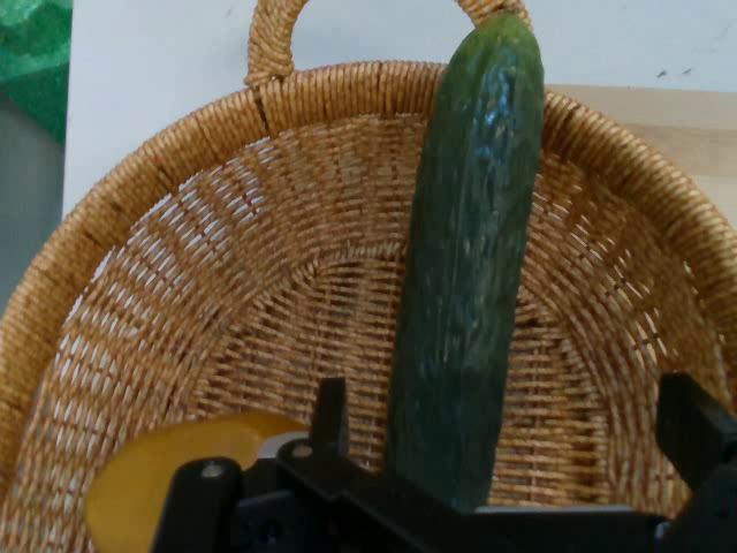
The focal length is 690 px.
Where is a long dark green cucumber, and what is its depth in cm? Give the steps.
Pixel: (466, 278)
Opposite edges: (408, 243), (523, 259)
Size in pixels = √((523 − 408)² + (259 − 243)²) = 116 px
Physical size ≈ 3.8 cm
Distance = focal length × physical size ÷ size in pixels = 690 × 3.8 ÷ 116 = 22.6 cm
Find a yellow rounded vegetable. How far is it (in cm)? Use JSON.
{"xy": [156, 485], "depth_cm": 22.9}
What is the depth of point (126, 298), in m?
0.289
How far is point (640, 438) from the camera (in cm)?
25.2
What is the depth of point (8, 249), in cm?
59.8
